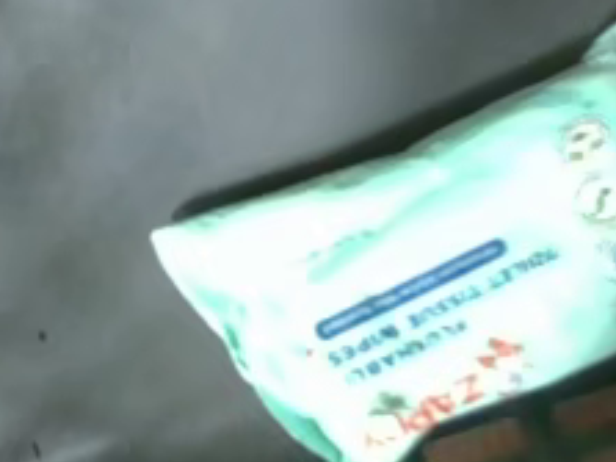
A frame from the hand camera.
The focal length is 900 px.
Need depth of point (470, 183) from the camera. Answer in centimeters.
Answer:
The depth is 20.7 cm.
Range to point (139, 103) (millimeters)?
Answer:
It's about 224 mm away.
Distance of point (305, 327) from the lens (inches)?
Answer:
About 8.3 in from the camera.
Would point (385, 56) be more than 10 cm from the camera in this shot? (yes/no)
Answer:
yes
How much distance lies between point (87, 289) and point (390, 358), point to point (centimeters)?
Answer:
That's roughly 7.9 cm.
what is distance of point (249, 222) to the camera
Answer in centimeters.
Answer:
It's roughly 21.2 cm from the lens.
